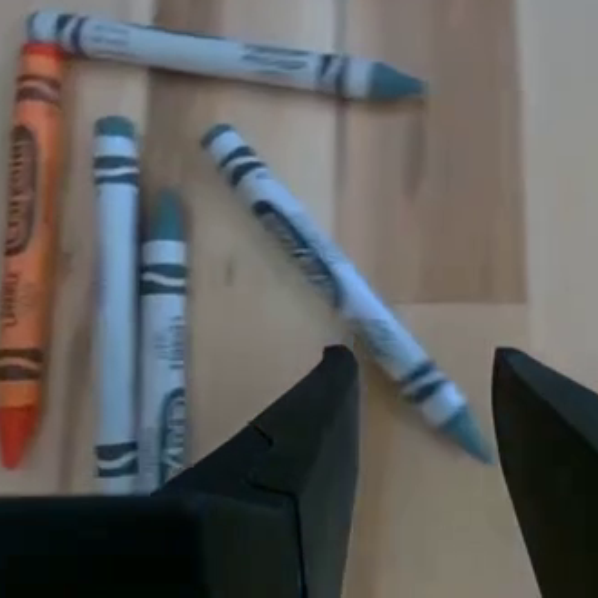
In gripper coordinates, how is the slanting grey crayon @ [332, 281] offset from the fingertips?
Options: 2.1 cm to the left, 0.8 cm up, 2.5 cm forward | 2.1 cm to the right, 0.8 cm up, 2.5 cm forward
2.1 cm to the left, 0.8 cm up, 2.5 cm forward
